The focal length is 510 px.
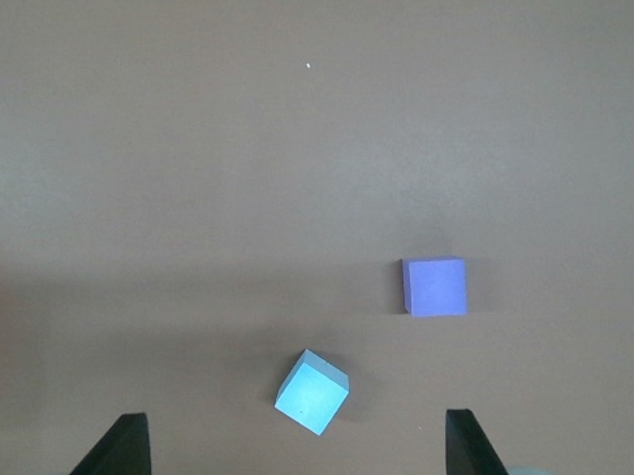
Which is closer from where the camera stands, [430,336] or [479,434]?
[479,434]

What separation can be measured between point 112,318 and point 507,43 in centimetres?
57.2

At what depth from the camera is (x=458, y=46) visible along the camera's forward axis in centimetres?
58.6

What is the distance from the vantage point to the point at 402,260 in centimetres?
59.1

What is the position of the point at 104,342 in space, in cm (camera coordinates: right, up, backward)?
(-25.5, -12.7, -61.2)

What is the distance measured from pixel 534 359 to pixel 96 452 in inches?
22.56

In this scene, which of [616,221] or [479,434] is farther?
[616,221]

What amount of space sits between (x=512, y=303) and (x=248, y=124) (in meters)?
0.38

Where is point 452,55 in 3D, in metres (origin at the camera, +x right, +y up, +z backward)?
(0.160, 0.215, -0.587)

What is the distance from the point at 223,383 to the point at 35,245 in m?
0.28

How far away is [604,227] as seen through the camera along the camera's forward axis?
1.925 ft

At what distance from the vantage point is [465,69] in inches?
23.11

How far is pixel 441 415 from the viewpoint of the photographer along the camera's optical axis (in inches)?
23.67

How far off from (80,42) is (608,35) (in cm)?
62.6

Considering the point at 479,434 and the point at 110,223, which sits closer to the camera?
the point at 479,434

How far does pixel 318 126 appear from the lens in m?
0.59

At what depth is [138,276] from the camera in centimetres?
60.8

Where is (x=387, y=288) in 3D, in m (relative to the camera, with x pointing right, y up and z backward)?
(0.084, -0.060, -0.599)

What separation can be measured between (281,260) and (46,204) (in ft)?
0.95

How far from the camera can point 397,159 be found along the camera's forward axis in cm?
59.3

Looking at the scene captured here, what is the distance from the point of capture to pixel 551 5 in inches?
22.87
